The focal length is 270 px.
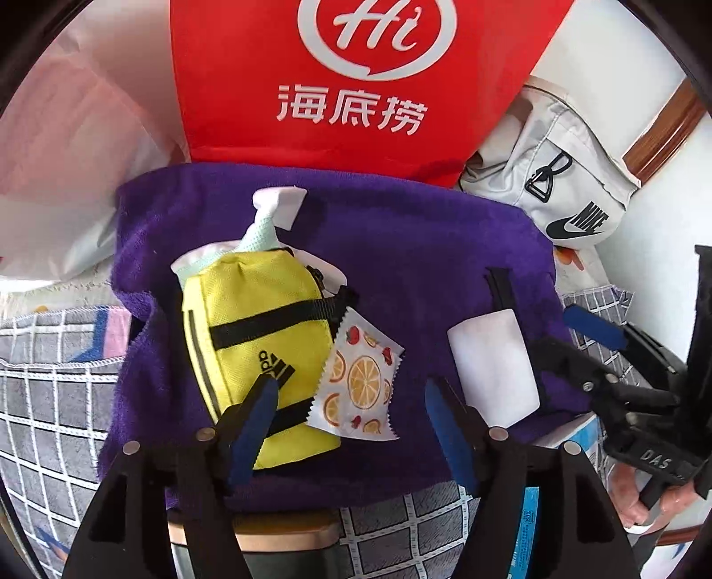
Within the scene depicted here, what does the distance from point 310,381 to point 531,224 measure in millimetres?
263

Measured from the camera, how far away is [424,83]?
0.122m

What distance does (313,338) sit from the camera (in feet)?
0.430

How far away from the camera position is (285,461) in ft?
0.396

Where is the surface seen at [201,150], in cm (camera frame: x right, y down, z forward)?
(-10.8, -11.4, 15.1)

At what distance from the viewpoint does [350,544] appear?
0.127 metres

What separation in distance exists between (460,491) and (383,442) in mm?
79

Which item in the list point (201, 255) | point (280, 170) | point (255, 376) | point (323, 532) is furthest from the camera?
point (280, 170)

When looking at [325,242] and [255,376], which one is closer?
[255,376]

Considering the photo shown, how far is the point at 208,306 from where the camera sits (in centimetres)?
10.7

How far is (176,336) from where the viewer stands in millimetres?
133

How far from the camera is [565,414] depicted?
0.162 meters

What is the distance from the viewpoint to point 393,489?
0.411 feet

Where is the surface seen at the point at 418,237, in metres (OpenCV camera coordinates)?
(0.056, -0.061, 0.221)

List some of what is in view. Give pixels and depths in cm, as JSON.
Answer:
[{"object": "yellow pouch", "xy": [258, 348], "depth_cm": 11.6}, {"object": "purple towel", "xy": [401, 250], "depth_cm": 21.2}]

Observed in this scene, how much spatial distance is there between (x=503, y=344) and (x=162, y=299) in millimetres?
213

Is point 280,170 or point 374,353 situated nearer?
point 374,353

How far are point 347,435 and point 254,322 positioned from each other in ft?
0.244
